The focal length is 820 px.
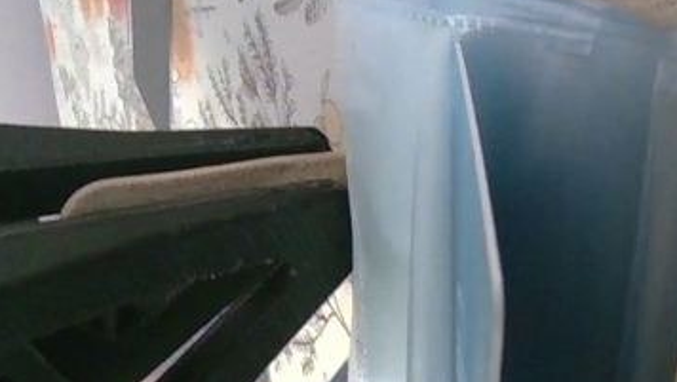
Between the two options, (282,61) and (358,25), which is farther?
(282,61)

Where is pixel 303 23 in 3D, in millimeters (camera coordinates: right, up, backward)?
(-6, 34, -176)

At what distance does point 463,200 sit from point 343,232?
37mm

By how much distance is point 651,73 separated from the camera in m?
0.078

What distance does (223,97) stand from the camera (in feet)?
0.788

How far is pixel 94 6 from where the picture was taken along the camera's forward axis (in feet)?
1.365

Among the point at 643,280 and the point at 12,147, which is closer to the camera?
the point at 643,280

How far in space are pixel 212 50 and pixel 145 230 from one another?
12.3 cm

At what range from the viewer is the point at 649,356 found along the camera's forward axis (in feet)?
0.271

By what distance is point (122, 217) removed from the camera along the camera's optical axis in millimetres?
131

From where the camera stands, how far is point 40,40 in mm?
656

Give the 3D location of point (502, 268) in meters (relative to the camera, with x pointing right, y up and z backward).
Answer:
(0.022, -0.010, -0.106)

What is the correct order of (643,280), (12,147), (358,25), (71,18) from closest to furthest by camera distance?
(643,280), (358,25), (12,147), (71,18)

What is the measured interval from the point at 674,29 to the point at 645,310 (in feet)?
0.095

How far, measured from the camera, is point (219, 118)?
24.7cm

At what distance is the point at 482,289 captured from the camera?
0.105 metres

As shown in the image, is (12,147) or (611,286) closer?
(611,286)

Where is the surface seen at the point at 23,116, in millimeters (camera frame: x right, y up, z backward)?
(-232, 53, -667)

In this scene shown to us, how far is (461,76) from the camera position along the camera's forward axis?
105 mm

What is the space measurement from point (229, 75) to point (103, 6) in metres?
0.178

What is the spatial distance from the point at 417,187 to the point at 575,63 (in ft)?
0.128

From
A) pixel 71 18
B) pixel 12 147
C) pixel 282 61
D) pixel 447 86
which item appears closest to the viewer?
pixel 447 86

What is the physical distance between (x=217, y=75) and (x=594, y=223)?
169 millimetres
